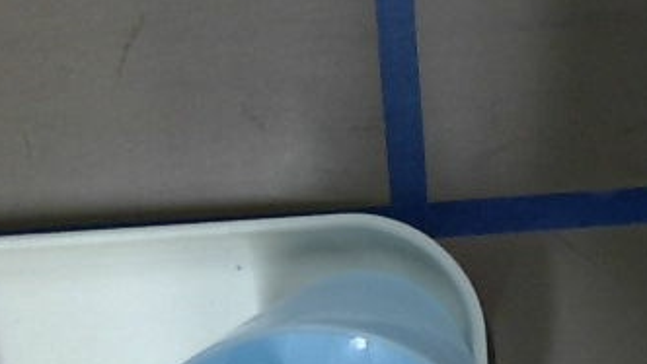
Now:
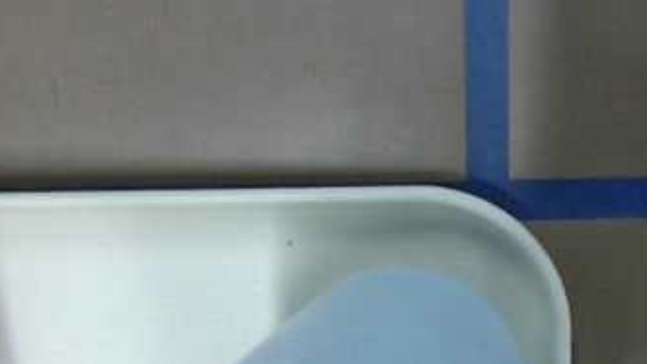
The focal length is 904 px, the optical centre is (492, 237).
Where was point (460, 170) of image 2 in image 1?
[385, 196]
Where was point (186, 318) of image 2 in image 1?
[152, 337]
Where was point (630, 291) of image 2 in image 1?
[541, 294]
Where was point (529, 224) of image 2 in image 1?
[445, 242]
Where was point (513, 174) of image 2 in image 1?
[431, 198]
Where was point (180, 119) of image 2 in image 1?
[137, 165]
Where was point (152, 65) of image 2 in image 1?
[111, 119]
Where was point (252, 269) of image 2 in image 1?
[207, 292]
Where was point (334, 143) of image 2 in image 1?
[273, 178]
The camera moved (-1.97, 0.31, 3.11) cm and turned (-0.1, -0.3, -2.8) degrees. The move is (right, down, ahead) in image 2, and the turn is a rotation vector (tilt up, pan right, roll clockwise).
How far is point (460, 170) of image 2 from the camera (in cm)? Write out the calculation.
Same point in image 1: (385, 196)
Lens distortion: small
Without the rotation = (385, 196) rotated by (0.1, 0.3, 2.8) degrees = (392, 189)
Disparity in x = 392 - 460 = -68 px
Pixels from centre = 392 - 492 = -100 px
Depth = (focal length · move right - pixels from centre · move ahead) / disparity = (904 · (-1.97) - (-100) · 3.11) / (-68) = (-1780.88 - (-311)) / (-68) = -1469.88 / (-68) = 21.6 cm
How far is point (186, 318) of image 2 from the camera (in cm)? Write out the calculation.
Same point in image 1: (152, 337)
Lens distortion: small
Without the rotation = (152, 337) rotated by (0.1, 0.3, 2.8) degrees = (153, 319)
Disparity in x = 153 - 186 = -33 px
Pixels from centre = 153 - 492 = -339 px
Depth = (focal length · move right - pixels from centre · move ahead) / disparity = (904 · (-1.97) - (-339) · 3.11) / (-33) = (-1780.88 - (-1054.29)) / (-33) = -726.59 / (-33) = 22.0 cm
